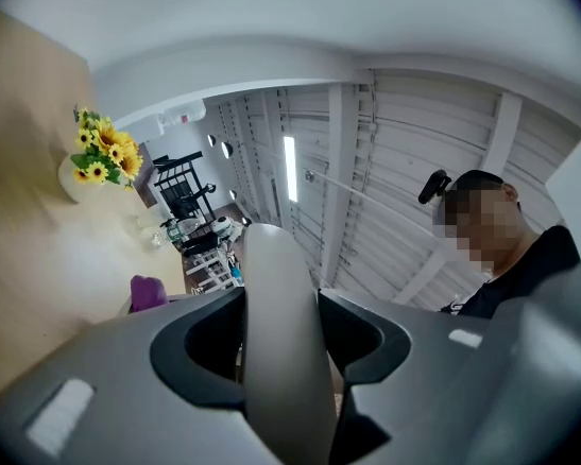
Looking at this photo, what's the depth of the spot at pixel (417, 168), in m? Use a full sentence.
In this image, the depth of the spot at pixel (417, 168) is roughly 1.46 meters.

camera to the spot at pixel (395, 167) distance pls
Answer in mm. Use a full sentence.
The camera sees the spot at pixel (395, 167) at a depth of 1680 millimeters.

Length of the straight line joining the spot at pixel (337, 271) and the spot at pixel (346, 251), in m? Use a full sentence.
Between the spot at pixel (337, 271) and the spot at pixel (346, 251), the distance is 0.91 meters.

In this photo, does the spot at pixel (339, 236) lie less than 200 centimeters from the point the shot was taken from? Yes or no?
No.

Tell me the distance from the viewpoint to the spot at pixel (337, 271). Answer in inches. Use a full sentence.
Along the camera's viewing axis, the spot at pixel (337, 271) is 158 inches out.

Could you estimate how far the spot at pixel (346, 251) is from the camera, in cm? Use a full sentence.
The z-distance from the camera to the spot at pixel (346, 251) is 332 centimeters.

